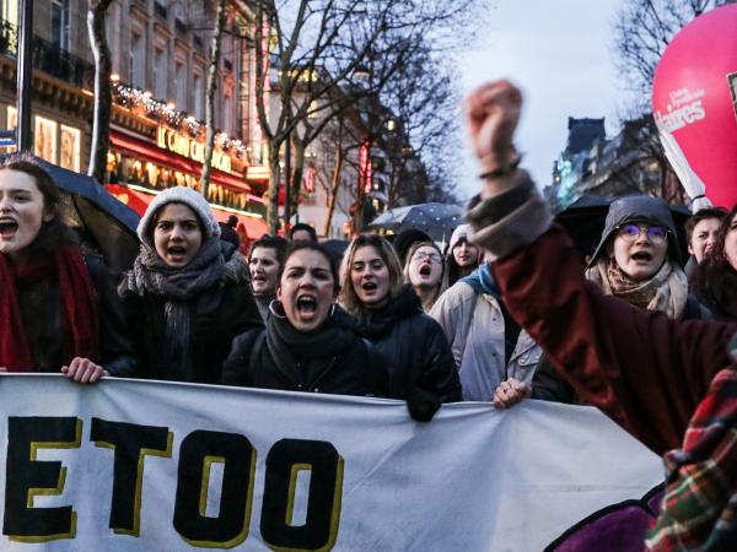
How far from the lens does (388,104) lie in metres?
47.0

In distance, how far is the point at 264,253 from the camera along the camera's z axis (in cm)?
693

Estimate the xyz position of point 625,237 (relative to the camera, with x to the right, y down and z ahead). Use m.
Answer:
(1.05, -0.16, 4.84)

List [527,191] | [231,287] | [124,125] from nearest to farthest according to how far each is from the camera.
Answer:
[527,191] → [231,287] → [124,125]

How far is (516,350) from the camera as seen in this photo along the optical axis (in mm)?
5170

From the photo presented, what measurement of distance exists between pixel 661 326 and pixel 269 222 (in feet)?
77.8

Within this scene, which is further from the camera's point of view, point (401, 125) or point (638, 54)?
point (401, 125)

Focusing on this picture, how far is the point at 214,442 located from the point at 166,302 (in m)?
0.90

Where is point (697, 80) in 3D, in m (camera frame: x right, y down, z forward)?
(3.00, -1.79, 10.82)

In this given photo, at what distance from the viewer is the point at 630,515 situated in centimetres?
396

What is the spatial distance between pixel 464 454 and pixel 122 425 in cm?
121

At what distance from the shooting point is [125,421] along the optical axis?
4129mm

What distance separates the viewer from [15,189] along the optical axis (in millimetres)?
4249

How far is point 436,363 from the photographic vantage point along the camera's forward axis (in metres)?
4.79

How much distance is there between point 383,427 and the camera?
13.6 ft

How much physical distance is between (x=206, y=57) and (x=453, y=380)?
137ft

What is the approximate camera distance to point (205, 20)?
4177cm

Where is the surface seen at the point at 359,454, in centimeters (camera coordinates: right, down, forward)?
(-3, 63, 410)

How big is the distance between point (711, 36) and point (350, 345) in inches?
305

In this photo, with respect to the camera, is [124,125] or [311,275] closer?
[311,275]

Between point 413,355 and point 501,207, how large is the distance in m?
3.04

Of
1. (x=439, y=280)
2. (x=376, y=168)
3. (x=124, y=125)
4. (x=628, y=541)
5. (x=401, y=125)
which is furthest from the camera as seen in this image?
(x=376, y=168)
